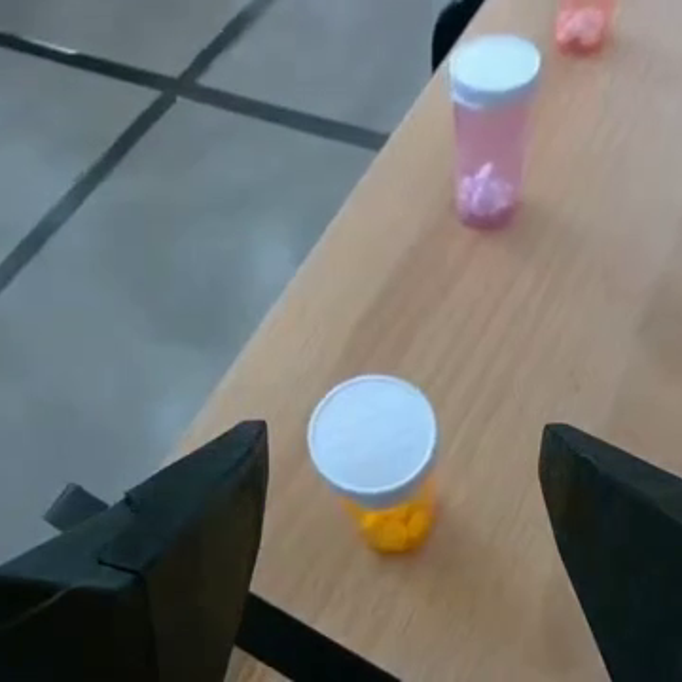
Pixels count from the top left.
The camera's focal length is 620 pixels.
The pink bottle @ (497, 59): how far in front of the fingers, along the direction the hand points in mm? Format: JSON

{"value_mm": 100}

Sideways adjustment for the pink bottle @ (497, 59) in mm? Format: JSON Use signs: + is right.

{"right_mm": 29}

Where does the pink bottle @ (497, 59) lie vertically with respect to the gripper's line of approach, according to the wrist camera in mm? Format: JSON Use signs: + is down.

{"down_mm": -73}

